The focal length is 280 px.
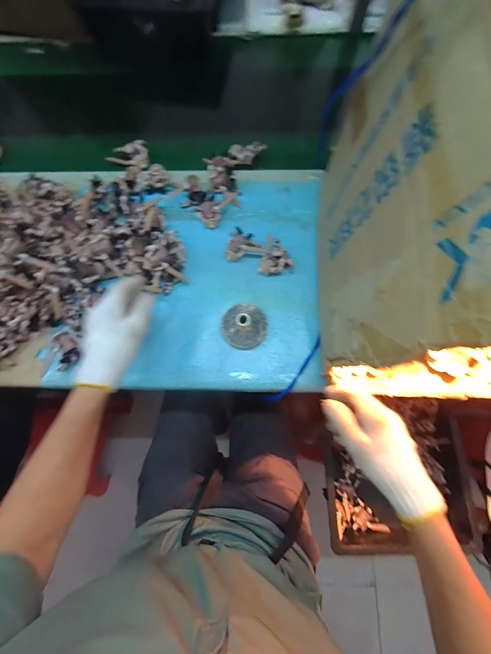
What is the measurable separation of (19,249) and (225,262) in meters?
0.335

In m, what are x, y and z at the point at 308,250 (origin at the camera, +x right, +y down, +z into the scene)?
(0.116, -0.140, 0.515)

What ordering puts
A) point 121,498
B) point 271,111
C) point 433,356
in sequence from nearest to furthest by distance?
1. point 433,356
2. point 271,111
3. point 121,498

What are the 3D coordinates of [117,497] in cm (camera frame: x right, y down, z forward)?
(-48.4, 64.5, 105.9)

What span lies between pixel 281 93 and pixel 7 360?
1.046 metres

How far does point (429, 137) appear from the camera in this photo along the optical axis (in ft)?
0.736

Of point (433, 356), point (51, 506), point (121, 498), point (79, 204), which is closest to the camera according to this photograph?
point (51, 506)

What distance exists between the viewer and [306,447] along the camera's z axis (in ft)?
3.242

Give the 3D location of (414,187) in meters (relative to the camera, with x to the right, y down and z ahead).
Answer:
(0.146, -0.120, 0.240)

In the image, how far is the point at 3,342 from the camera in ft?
1.533

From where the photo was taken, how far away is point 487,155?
0.591 ft

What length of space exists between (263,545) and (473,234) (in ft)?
1.617

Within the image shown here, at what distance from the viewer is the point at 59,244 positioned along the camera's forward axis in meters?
0.488

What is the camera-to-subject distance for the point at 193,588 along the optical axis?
299mm

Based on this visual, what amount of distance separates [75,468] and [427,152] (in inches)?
19.89

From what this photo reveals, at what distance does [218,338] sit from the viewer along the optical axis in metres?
0.486

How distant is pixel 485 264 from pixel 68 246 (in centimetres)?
56.8

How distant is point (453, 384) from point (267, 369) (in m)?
0.298

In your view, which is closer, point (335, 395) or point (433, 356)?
point (335, 395)

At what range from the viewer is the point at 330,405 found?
37.6 cm

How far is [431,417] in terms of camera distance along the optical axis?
0.656 metres

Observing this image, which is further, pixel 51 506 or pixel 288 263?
pixel 288 263

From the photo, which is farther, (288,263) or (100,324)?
(288,263)
